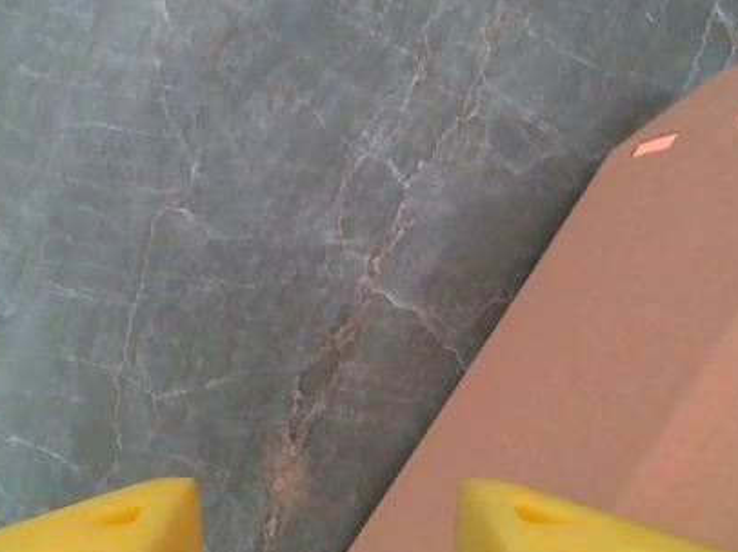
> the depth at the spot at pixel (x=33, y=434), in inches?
Depth: 7.9 in.
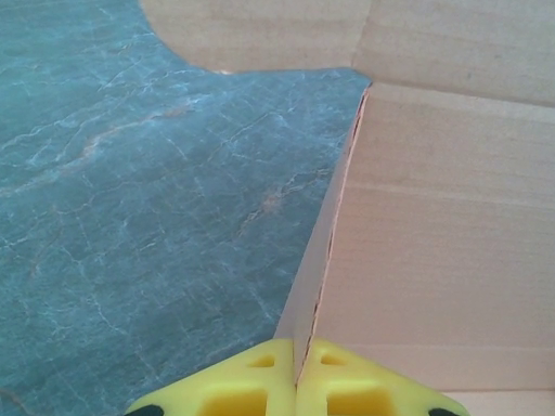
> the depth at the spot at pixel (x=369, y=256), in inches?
Depth: 4.2 in.
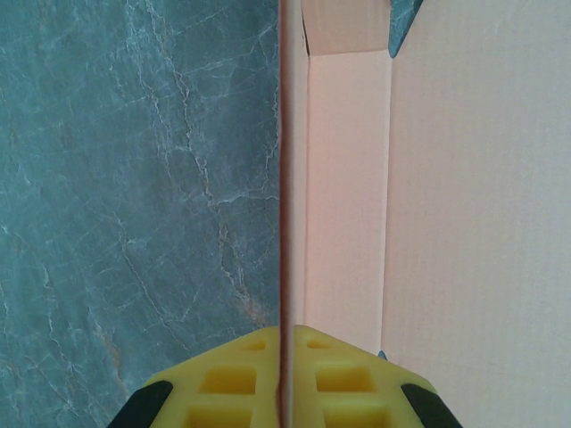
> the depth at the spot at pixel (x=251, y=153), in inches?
Depth: 7.1 in.
